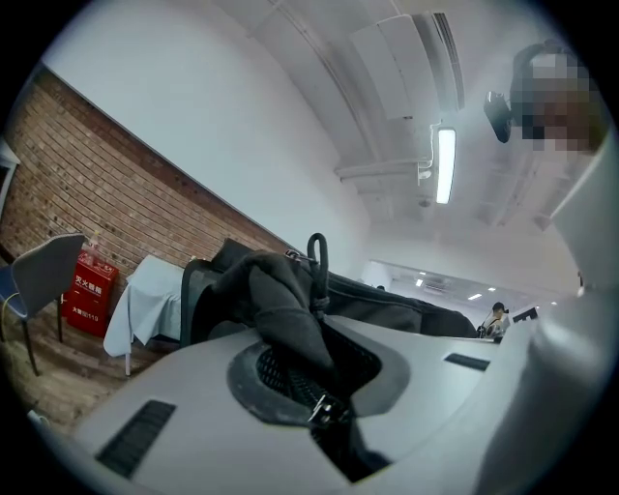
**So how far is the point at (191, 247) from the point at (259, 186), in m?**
Somewhere around 0.800m.

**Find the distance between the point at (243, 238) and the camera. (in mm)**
Somewhere near 1351mm.

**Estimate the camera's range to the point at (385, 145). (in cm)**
The camera is 164.6cm from the point at (385, 145).

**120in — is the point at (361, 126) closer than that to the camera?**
Yes

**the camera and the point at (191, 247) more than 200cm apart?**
No

